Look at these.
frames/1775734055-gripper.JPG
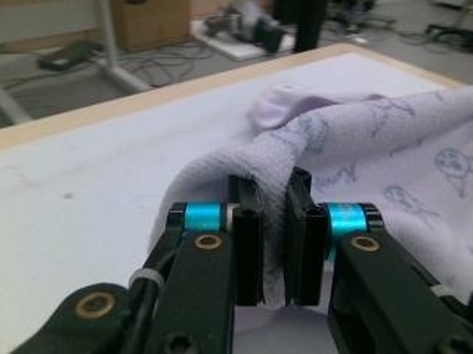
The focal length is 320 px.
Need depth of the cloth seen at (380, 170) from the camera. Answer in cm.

16.4

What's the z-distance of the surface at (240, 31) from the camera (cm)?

234.4

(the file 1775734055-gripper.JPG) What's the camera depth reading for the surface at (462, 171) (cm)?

16.8

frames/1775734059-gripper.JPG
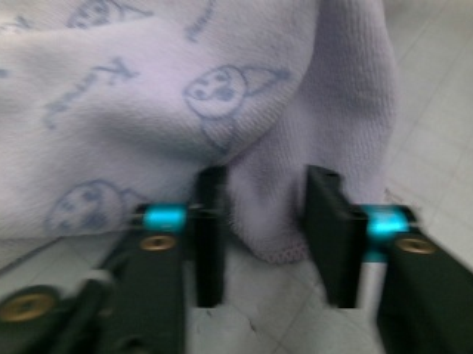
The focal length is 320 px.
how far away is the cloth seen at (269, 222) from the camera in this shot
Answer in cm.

9.4

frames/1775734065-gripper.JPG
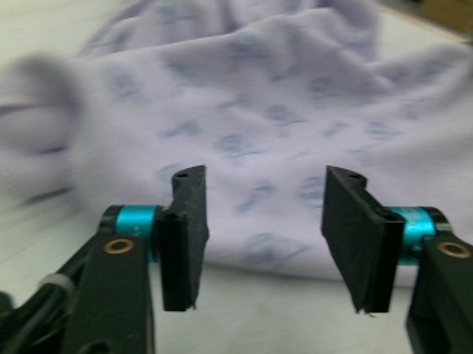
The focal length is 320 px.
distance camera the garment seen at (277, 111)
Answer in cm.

24.3

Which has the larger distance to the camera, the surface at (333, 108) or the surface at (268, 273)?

surface at (333, 108)

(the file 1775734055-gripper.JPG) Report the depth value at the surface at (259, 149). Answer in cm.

11.3

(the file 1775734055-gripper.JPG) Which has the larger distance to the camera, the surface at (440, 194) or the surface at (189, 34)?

surface at (189, 34)

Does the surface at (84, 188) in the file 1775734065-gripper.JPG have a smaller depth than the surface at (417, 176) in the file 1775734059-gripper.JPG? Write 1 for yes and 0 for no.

0

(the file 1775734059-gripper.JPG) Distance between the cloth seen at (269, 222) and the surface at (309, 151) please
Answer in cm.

2.5

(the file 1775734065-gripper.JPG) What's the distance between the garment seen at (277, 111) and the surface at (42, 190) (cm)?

16.3

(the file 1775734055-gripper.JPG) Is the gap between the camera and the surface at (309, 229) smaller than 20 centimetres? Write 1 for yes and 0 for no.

1

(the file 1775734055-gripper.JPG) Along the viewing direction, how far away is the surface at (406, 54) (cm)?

254.7

